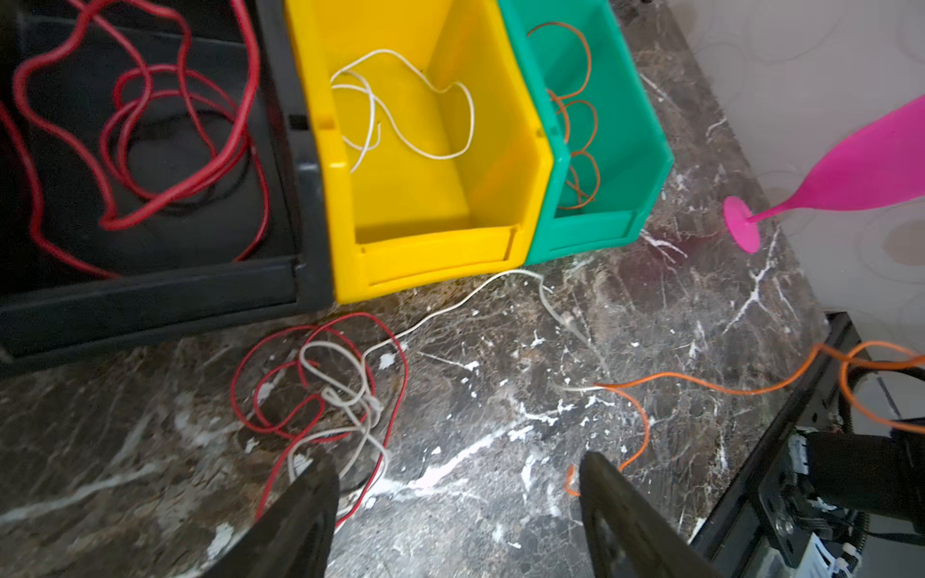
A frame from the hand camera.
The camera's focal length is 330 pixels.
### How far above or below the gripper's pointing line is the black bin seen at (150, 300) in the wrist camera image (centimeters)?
Nudge it 3.0 cm up.

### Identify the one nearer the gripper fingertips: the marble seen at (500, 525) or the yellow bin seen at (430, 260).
The yellow bin sits closer.

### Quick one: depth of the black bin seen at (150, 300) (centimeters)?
Estimated at 12.1 cm.

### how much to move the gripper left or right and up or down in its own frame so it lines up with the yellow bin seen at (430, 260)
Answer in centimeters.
You'd move 1.5 cm left and 2.1 cm up.

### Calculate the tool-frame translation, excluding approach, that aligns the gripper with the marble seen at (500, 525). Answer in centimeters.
Shift 2.5 cm right and 11.9 cm down.

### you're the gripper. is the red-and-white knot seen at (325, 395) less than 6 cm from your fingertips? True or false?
False.

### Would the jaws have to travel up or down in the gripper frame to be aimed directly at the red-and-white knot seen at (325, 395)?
The gripper should go down.

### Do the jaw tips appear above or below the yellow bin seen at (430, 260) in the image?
In the image, the jaw tips are below the yellow bin seen at (430, 260).

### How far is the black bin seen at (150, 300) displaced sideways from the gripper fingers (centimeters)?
11.5 cm left, approximately.

